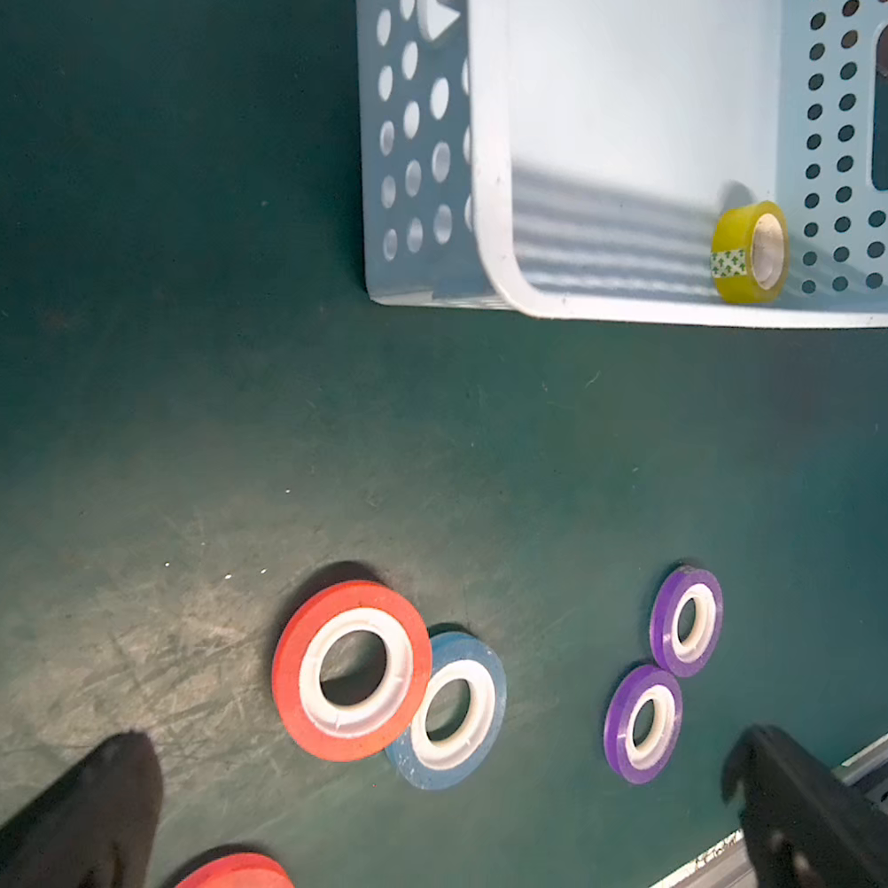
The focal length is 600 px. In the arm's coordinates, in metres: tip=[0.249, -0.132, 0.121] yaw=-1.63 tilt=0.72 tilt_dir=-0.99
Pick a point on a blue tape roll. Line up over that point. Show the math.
Blue tape roll: pixel (435, 764)
Going straight down, the gripper lands at: (248, 541)
Gap right in the picture ≈ 0.068 m
Gap up in the picture ≈ -0.092 m
Picture right, in the arm's axes = (cos(yaw), sin(yaw)) = (cos(-1.63), sin(-1.63)) = (-0.059, -0.998)
Picture up, in the arm's axes = (-sin(yaw), cos(yaw)) = (0.998, -0.059)
Move = gap right × picture right + gap up × picture up = 0.068 × (-0.059, -0.998) + (-0.092) × (0.998, -0.059) = (-0.096, -0.062) m
Target = tip + move = (0.249, -0.132) + (-0.096, -0.062) = (0.153, -0.194) m
Distance to move = √((-0.096)² + (-0.062)²) = 0.114 m
Lined up already (within 0.02 m)? 0.114 ≥ 0.02, so no
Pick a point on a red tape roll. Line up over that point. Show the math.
Red tape roll: pixel (340, 735)
Going straight down, the gripper lands at: (248, 541)
Gap right in the picture ≈ 0.026 m
Gap up in the picture ≈ -0.064 m
Picture right, in the arm's axes = (cos(yaw), sin(yaw)) = (cos(-1.63), sin(-1.63)) = (-0.059, -0.998)
Picture up, in the arm's axes = (-sin(yaw), cos(yaw)) = (0.998, -0.059)
Move = gap right × picture right + gap up × picture up = 0.026 × (-0.059, -0.998) + (-0.064) × (0.998, -0.059) = (-0.065, -0.022) m
Target = tip + move = (0.249, -0.132) + (-0.065, -0.022) = (0.184, -0.154) m
Distance to move = √((-0.065)² + (-0.022)²) = 0.069 m
Lined up already (within 0.02 m)? 0.069 ≥ 0.02, so no
